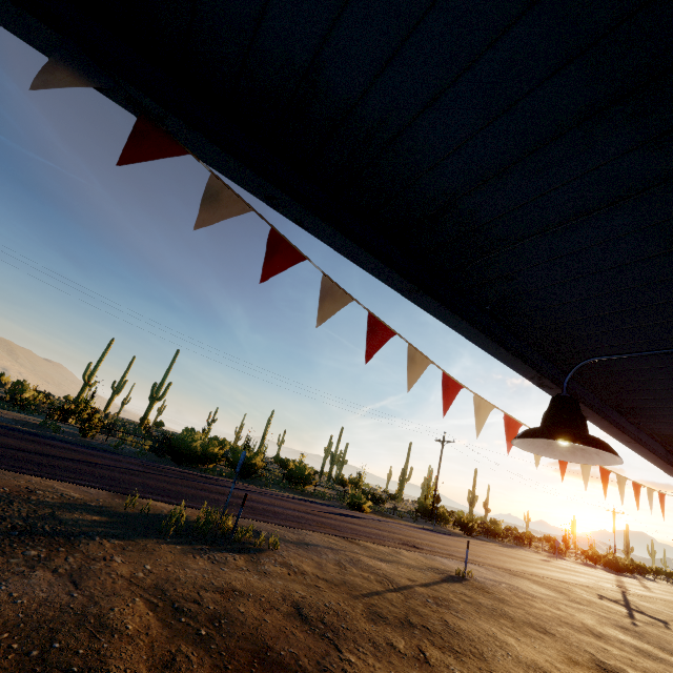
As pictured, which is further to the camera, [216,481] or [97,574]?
[216,481]

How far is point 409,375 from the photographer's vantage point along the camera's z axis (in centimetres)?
294

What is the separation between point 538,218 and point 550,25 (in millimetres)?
1202

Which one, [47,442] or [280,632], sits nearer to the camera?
[280,632]

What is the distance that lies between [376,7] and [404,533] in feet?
64.9

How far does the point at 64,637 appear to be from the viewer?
3188mm

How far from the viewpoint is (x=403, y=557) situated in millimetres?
11383

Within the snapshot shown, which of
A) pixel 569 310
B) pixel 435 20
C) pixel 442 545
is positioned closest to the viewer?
pixel 435 20

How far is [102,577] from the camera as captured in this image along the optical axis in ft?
14.3

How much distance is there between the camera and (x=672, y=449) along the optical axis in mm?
5965

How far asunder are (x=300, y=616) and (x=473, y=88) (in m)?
6.54

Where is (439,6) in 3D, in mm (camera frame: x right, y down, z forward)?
(485, -1559, 1592)

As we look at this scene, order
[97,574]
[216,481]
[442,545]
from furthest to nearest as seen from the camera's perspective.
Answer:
1. [442,545]
2. [216,481]
3. [97,574]

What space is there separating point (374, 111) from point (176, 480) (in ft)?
46.2

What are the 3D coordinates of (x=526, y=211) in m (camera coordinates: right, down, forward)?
(1.39, -0.91, 2.46)

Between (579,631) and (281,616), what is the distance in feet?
30.4

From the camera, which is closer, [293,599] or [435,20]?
[435,20]

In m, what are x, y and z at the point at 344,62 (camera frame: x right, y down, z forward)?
(0.04, -1.56, 1.92)

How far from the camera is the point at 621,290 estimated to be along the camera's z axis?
2900 millimetres

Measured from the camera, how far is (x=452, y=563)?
13.2 m

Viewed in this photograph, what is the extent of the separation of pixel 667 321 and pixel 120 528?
8.57 m

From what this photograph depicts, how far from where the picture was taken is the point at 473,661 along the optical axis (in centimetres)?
543

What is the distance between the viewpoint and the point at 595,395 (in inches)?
194
